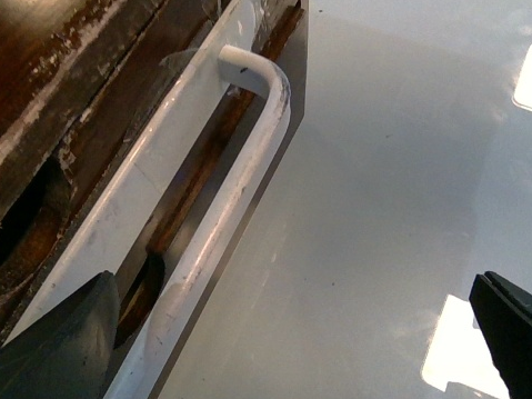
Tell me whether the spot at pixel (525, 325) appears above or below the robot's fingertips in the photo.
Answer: Below
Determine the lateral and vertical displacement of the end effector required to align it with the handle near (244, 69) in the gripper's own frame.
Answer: Left by 1.2 cm / up by 2.7 cm
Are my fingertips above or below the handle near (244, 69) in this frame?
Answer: Below
